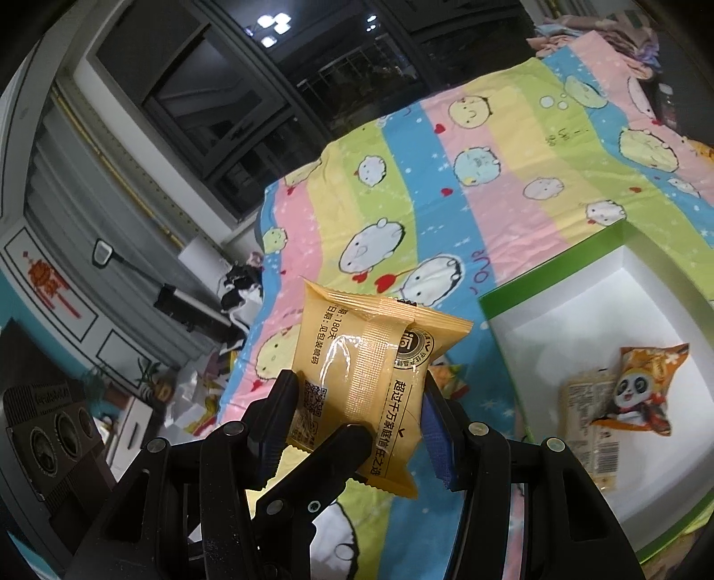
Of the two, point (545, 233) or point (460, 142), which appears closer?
point (545, 233)

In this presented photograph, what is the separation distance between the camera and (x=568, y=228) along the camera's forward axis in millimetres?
294

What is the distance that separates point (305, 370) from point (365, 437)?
0.125 ft

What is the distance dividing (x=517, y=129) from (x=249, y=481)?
0.682 metres

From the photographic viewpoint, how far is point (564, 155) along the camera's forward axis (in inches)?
15.08

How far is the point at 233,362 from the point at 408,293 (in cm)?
113.5

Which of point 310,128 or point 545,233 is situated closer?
point 545,233

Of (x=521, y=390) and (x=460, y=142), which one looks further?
(x=460, y=142)

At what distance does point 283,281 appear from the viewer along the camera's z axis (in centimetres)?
69.3

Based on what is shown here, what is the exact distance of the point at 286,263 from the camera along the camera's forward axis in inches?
28.05

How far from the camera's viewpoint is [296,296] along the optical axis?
0.627 m

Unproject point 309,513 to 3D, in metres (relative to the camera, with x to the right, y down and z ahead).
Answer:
(-0.015, 0.069, 0.072)

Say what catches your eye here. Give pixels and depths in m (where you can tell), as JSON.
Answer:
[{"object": "orange snack packet", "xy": [362, 384], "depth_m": 0.106}, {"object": "striped bedspread", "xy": [491, 179], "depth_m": 0.488}, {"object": "pale packet", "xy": [585, 411]}, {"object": "green box", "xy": [554, 268], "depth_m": 0.220}, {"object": "panda packet", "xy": [638, 393]}]

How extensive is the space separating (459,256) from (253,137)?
47.16 inches

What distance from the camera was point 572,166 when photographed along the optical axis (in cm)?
35.4

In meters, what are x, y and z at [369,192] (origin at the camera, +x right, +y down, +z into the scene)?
(0.035, -0.270, 0.617)

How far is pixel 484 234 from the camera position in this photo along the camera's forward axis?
0.400 metres

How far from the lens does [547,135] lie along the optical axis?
1.282 feet
